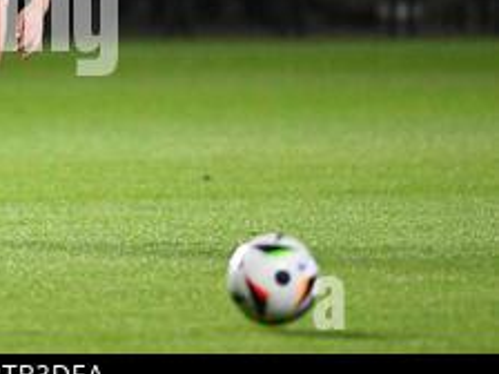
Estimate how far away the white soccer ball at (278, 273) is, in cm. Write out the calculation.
Endpoints: (225, 276), (319, 276)
True span ≈ 28.0 cm
Apparent span = 319 - 225 = 94 px
Focal length ≈ 2190 px
Distance from the camera = focal length * true span / apparent span = 2190 * 28.0 / 94 = 652.3 cm
